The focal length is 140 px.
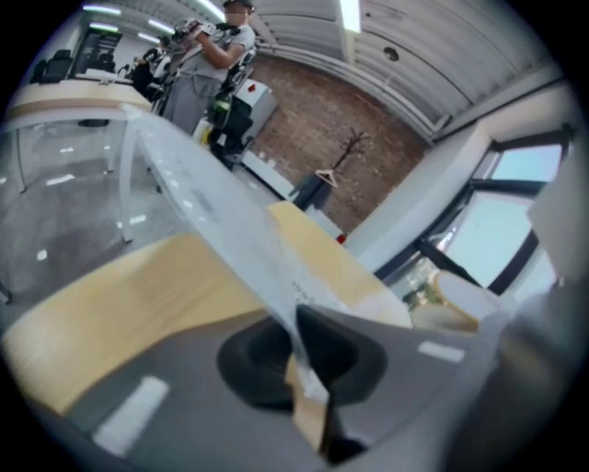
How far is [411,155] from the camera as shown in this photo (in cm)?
171.2

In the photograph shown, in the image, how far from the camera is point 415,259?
3.690ft

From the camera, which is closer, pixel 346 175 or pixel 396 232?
pixel 396 232

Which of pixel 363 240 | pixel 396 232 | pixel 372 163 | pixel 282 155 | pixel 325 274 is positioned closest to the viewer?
pixel 325 274

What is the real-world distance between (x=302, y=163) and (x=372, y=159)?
1.228 metres

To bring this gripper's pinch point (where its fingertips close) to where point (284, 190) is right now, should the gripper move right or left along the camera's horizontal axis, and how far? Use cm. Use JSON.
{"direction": "left", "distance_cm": 21.9}

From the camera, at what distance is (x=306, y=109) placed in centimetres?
202.1

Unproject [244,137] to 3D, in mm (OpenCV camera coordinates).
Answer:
(-870, -1676, 1984)

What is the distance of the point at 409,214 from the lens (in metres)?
1.090

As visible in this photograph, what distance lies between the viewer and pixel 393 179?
1.941 m

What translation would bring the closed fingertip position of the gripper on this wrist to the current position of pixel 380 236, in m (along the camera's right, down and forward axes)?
(0.862, -0.052, 1.180)

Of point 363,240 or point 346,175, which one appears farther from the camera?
point 346,175

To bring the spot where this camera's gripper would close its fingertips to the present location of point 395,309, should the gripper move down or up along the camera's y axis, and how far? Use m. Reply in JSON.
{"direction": "down", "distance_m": 0.177}

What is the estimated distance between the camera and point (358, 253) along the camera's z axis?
1481 millimetres

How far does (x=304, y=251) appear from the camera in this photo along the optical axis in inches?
10.66

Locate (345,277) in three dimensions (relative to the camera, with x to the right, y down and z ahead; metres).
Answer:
(0.115, 0.093, 0.301)

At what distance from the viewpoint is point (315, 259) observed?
274mm

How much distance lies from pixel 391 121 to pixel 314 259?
9.489 feet

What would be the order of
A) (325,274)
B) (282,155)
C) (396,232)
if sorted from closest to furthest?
(325,274)
(396,232)
(282,155)

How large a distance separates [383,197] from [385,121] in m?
1.347

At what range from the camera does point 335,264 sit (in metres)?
0.316

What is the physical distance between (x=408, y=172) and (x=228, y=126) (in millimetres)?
2777

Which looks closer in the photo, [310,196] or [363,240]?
[363,240]

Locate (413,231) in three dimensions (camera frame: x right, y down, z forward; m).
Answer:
(1.152, -0.044, 1.112)

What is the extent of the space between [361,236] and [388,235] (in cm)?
62.2

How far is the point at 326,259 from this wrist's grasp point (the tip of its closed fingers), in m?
0.203

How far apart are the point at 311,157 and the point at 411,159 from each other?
1.754 m
